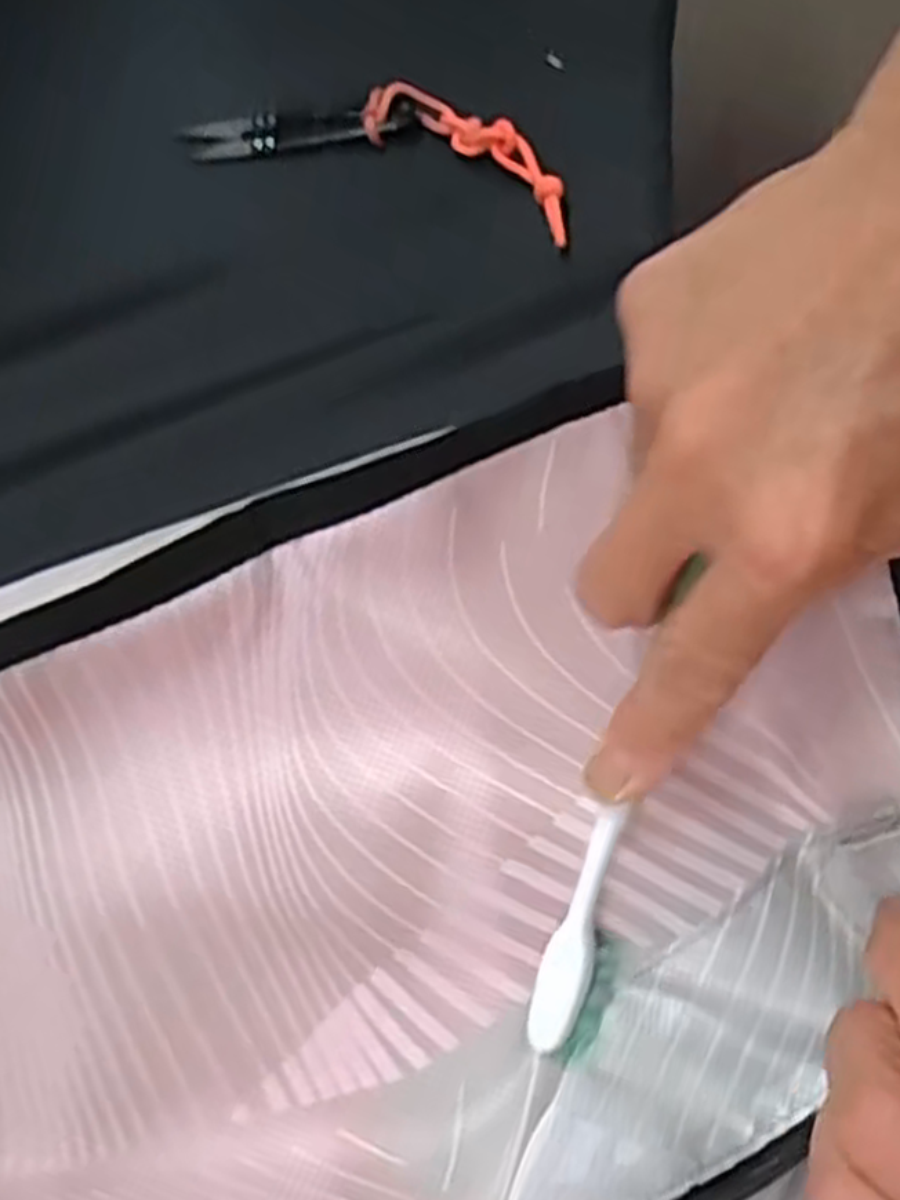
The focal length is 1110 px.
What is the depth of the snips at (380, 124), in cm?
45.4
